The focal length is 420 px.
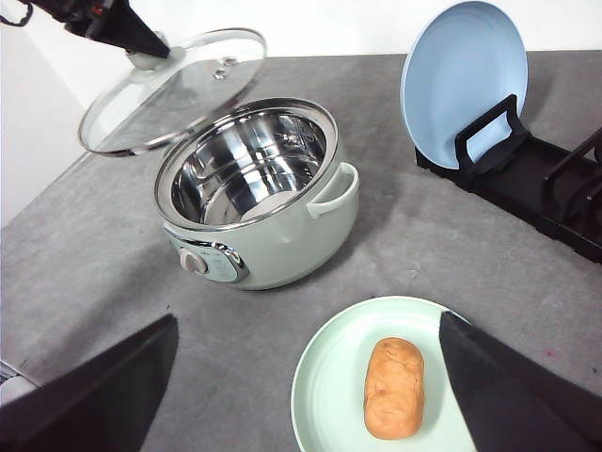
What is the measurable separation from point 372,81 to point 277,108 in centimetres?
30.0

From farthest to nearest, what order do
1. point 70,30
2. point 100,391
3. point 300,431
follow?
point 70,30 → point 300,431 → point 100,391

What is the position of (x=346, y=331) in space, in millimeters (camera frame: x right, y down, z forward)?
(41, 116, 461)

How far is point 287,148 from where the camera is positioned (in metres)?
0.592

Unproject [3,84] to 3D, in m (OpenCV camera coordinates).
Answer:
(-0.939, -0.431, 1.304)

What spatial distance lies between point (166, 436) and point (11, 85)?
4.394ft

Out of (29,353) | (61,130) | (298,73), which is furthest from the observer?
(61,130)

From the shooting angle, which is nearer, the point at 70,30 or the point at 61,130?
the point at 70,30

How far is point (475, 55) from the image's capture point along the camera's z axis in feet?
1.788

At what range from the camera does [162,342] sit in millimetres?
110

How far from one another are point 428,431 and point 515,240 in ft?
0.782

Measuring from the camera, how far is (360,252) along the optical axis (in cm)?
54.4

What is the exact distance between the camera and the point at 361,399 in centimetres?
41.8

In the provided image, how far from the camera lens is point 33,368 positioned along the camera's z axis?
57.0cm

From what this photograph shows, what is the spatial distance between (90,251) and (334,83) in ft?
1.755

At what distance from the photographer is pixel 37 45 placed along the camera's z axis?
1383 millimetres

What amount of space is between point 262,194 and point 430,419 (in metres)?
0.365

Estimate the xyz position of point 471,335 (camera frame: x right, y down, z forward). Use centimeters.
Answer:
(4.1, 2.8, 10.9)

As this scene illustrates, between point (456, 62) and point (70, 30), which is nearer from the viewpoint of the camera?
point (70, 30)

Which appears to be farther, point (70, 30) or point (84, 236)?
point (84, 236)

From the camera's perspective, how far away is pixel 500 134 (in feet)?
1.880

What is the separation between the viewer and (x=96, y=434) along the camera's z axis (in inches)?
3.30
